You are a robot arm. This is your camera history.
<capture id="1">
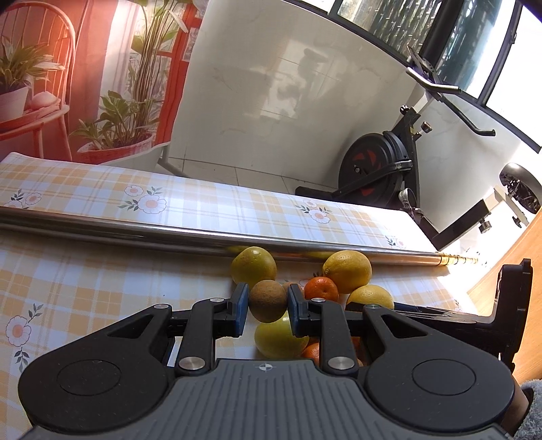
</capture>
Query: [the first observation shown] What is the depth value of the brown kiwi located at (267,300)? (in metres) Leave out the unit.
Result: 0.138
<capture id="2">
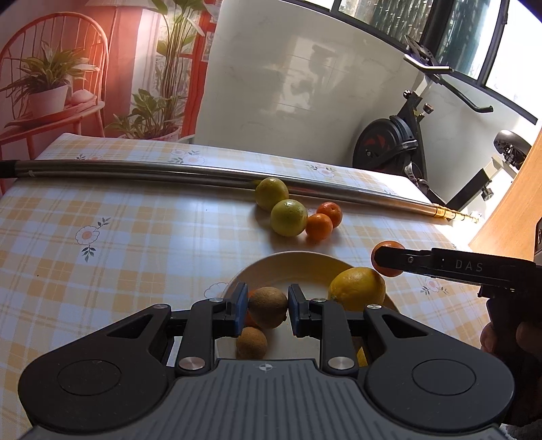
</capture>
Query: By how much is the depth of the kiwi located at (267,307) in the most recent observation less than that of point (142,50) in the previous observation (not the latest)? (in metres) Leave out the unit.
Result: 0.485
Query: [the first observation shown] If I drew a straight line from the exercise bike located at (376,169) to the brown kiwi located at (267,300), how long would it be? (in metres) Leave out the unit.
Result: 1.221
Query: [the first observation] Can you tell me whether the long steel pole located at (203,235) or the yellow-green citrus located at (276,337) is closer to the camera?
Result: yellow-green citrus
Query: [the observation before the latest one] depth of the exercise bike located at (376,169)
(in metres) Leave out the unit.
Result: 1.172
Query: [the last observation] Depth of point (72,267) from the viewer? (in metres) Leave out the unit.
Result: 0.207
